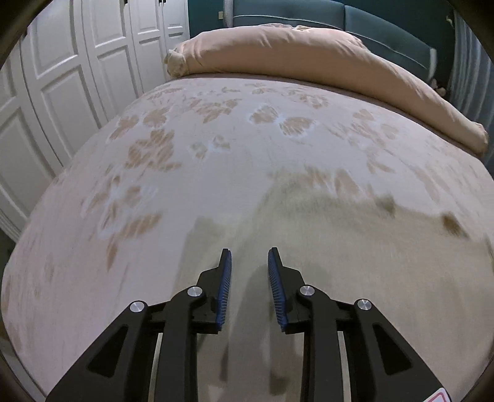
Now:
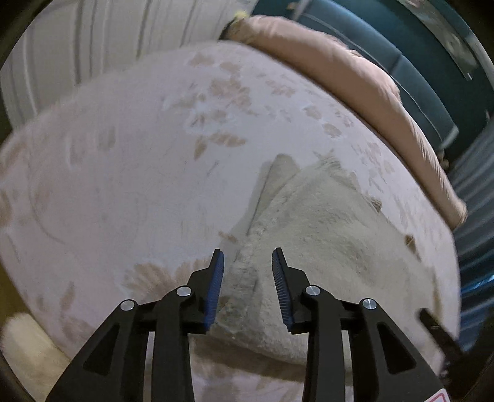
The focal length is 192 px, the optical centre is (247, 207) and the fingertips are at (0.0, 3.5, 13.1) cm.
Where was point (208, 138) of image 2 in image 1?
[119, 234]
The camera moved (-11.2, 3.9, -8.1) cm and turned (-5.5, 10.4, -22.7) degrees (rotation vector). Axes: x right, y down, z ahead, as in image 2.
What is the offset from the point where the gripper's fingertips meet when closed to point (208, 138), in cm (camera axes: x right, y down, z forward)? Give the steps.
In image 1: (119, 234)
Lens distortion: too large to triangulate
Depth by eye ≈ 22.0 cm
Right of the camera ≈ -4.8 cm
Down from the camera ≈ -8.5 cm
Offset = (right, down, depth) - fingertips = (-4.8, -8.5, 22.0) - (0.0, 3.5, 13.1) = (-4.8, -12.0, 8.9) cm
If I closed now, would that point be between the fingertips? no
